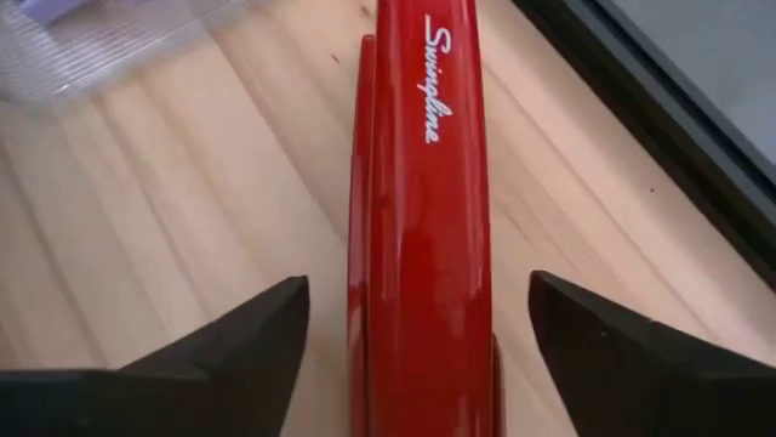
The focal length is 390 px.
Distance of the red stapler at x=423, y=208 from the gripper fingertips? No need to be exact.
Roughly 3 cm.
